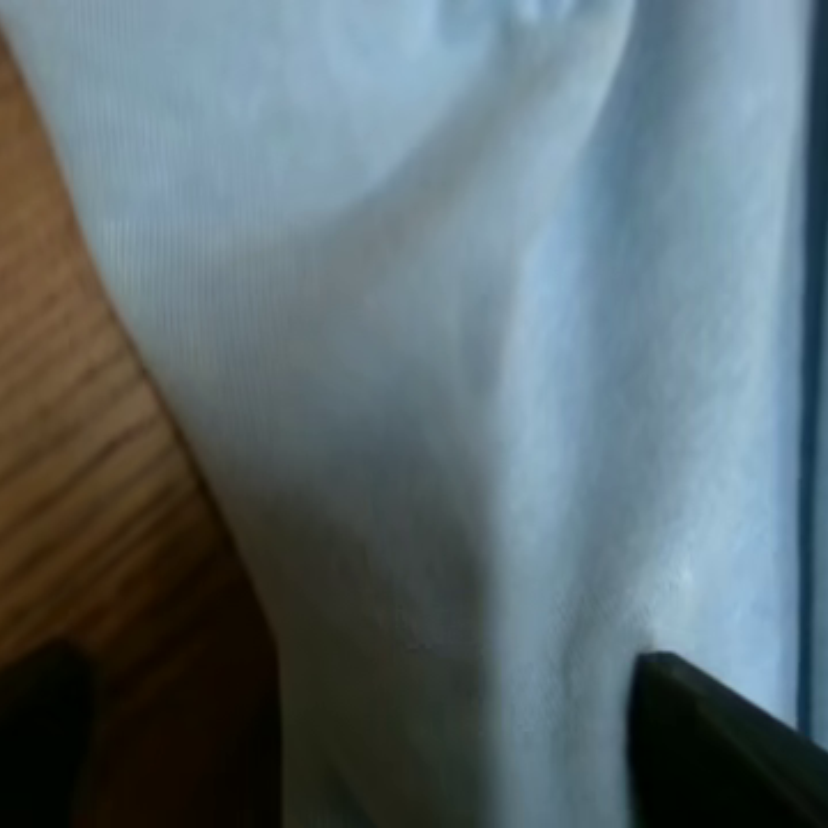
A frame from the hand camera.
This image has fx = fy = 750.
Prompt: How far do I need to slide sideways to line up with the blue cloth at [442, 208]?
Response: Right: 1.2 cm

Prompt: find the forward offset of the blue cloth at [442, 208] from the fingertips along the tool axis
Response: Approximately 4.2 cm

